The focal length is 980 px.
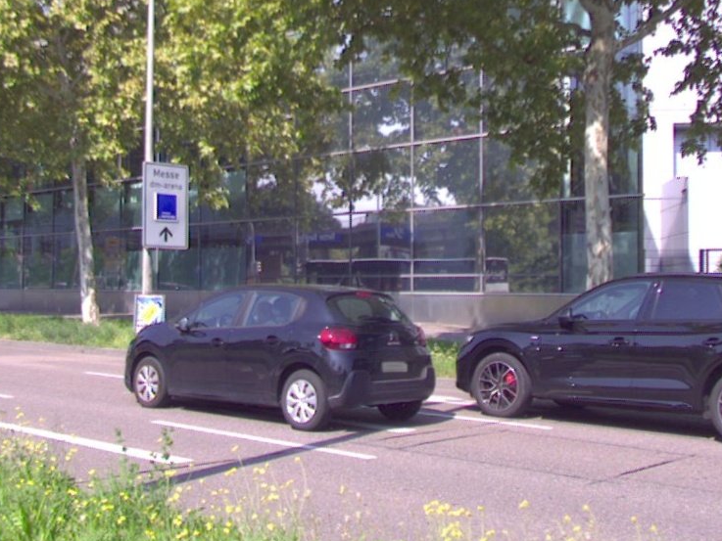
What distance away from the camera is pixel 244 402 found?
10.4m

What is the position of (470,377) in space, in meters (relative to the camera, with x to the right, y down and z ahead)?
(1.00, 0.95, 9.00)

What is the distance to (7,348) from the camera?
947 inches

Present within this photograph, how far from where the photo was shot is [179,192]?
2258 centimetres

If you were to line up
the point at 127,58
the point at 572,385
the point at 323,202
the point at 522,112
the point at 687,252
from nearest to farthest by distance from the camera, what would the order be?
the point at 572,385 → the point at 522,112 → the point at 127,58 → the point at 323,202 → the point at 687,252

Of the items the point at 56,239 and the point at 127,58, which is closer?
the point at 127,58

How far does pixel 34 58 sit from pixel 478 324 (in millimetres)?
20538

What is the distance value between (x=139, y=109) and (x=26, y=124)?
3.75 metres

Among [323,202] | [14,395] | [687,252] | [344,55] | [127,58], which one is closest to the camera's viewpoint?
[14,395]

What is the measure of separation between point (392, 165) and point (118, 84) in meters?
14.5

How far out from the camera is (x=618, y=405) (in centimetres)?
1037

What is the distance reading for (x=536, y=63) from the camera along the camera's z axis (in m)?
15.6

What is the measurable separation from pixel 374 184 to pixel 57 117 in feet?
56.4

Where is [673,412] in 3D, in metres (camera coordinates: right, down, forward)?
(3.23, 1.43, 10.28)

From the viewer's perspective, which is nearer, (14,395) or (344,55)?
(14,395)

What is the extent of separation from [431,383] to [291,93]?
33.0ft

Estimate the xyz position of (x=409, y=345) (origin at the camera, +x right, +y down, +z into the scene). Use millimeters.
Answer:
(429, 658, 8835)

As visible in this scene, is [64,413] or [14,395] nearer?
[64,413]

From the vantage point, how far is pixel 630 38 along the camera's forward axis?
1532 cm

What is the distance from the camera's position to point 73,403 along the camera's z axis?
1202 cm

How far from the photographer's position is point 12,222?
59685 millimetres

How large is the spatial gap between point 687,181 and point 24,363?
3097 centimetres

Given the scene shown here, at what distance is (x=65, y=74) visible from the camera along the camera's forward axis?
25285 millimetres
